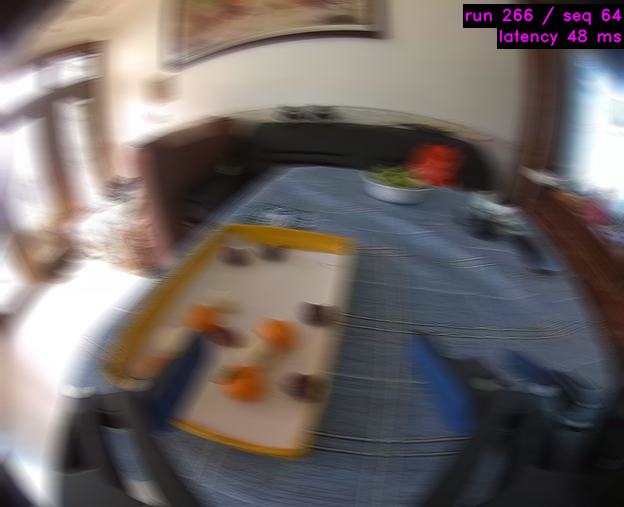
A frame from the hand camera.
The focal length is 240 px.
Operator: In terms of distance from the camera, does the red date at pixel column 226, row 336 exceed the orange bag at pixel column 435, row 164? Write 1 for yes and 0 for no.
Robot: 0
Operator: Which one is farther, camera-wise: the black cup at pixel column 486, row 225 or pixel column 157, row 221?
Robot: pixel column 157, row 221
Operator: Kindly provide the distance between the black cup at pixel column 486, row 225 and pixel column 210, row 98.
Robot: 2172 millimetres
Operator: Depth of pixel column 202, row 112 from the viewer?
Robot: 1676 millimetres
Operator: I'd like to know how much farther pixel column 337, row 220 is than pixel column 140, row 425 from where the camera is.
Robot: 452 millimetres
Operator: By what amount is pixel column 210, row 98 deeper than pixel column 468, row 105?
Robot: 388 millimetres
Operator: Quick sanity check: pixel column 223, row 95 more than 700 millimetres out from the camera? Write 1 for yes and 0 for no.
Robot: 1
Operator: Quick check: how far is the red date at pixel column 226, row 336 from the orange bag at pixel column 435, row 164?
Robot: 1184 millimetres
